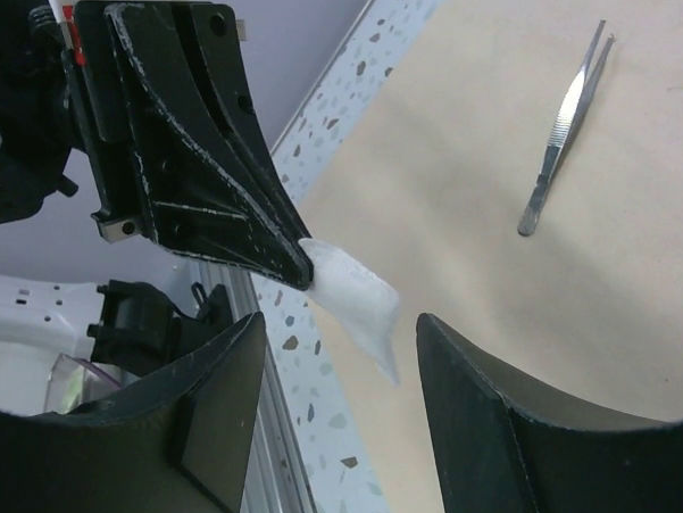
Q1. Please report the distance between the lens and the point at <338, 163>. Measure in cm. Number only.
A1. 49

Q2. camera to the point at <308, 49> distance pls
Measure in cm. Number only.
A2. 65

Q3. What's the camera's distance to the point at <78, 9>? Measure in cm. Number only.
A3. 16

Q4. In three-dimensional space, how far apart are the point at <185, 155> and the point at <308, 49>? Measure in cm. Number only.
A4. 53

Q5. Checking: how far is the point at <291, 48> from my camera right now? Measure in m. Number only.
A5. 0.64

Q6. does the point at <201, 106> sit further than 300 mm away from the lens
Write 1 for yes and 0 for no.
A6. 0

